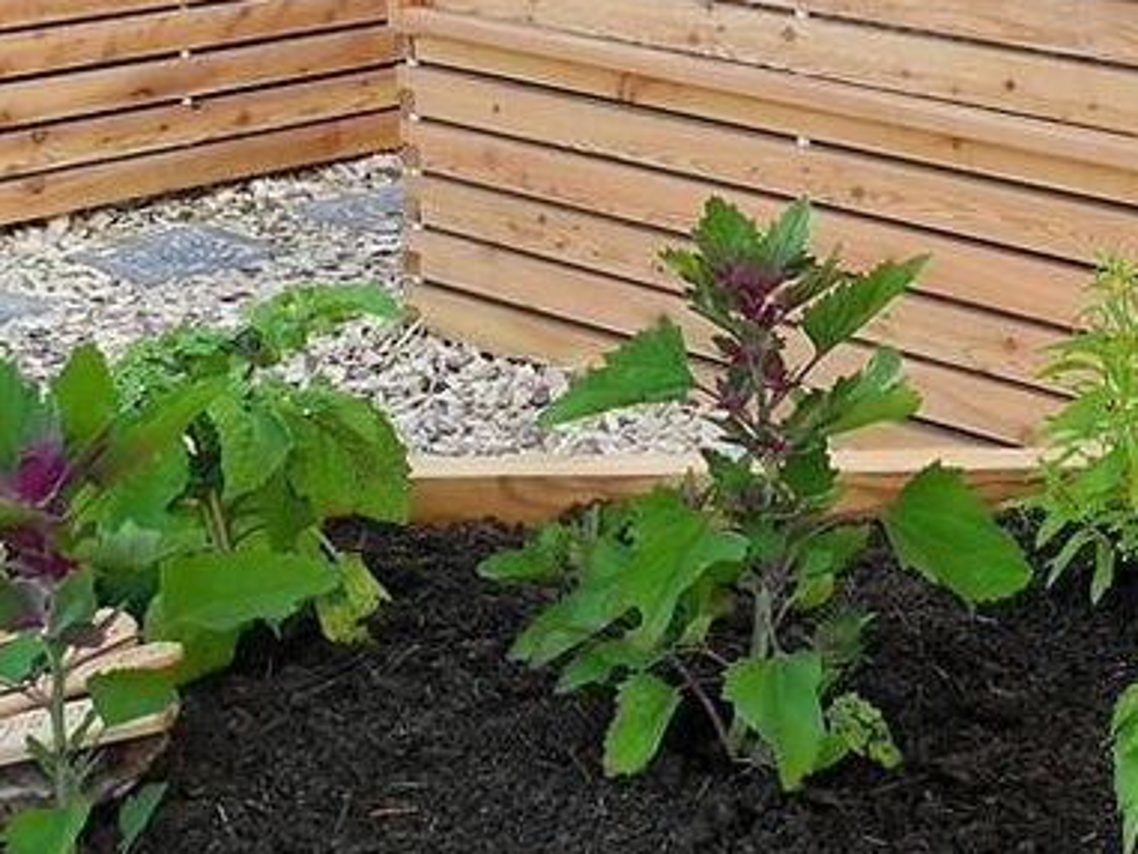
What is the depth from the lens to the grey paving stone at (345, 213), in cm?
687.5
